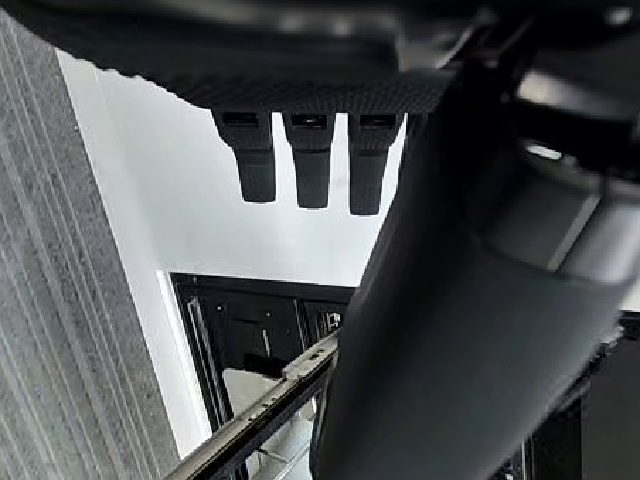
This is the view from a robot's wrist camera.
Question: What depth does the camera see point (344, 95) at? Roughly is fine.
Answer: Roughly 8 cm

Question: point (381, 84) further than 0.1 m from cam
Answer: Nope

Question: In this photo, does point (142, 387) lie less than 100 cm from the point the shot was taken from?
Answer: Yep

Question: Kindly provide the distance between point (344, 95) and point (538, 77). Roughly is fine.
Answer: Roughly 4 cm

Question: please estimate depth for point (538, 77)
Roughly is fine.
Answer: Roughly 4 cm

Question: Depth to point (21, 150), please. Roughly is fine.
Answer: Roughly 61 cm

